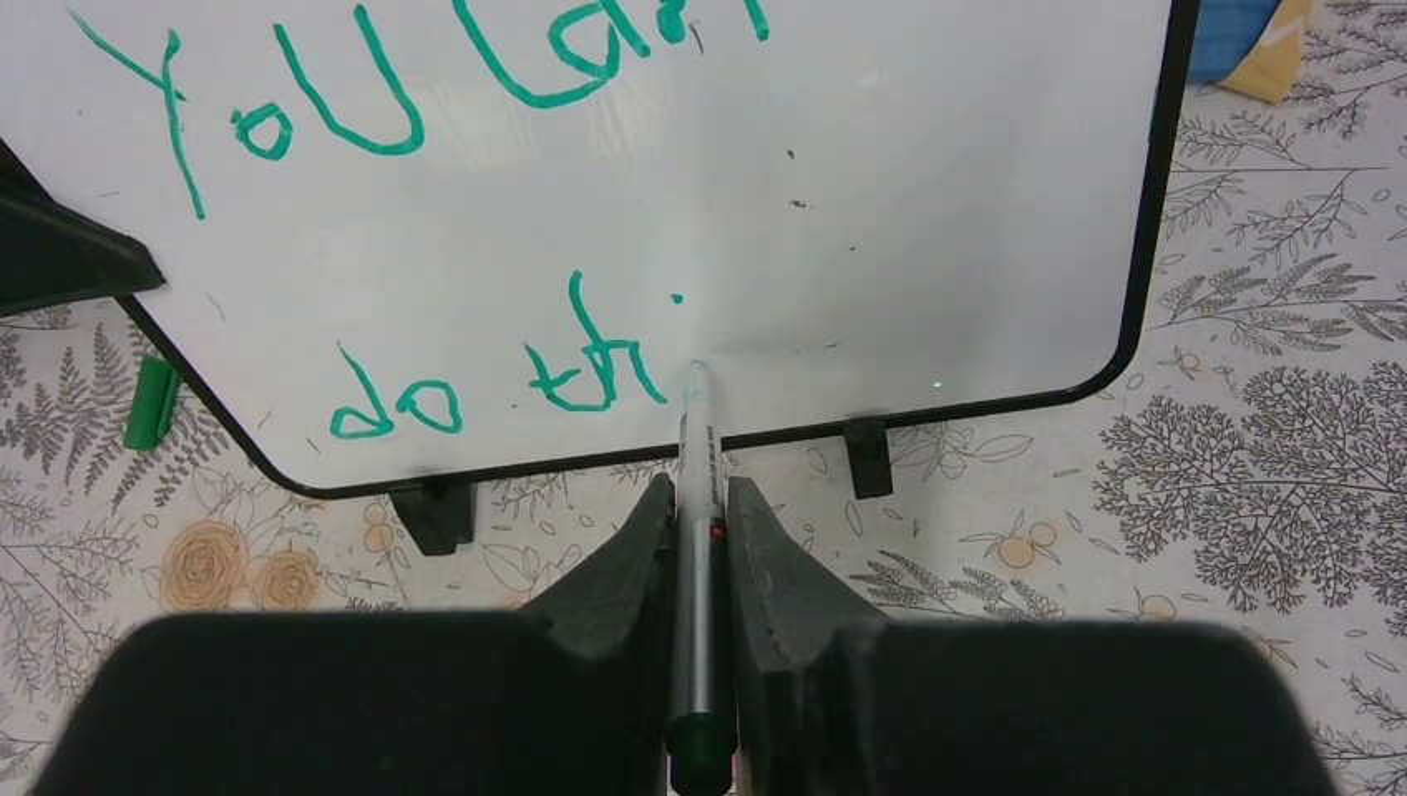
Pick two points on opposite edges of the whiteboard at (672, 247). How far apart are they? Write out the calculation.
Real size ≈ 28.7 cm
Endpoints: (148, 247), (1142, 247)
Size in pixels = 1142 - 148 = 994 px
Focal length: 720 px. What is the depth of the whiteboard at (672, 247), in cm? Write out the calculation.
Depth = focal length * real size / size in pixels = 720 * 28.7 / 994 = 20.8 cm
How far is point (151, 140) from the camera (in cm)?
18.8
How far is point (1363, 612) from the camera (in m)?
0.222
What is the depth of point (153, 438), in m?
0.309
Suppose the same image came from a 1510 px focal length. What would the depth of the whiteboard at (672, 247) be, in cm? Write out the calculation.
Depth = focal length * real size / size in pixels = 1510 * 28.7 / 994 = 43.6 cm
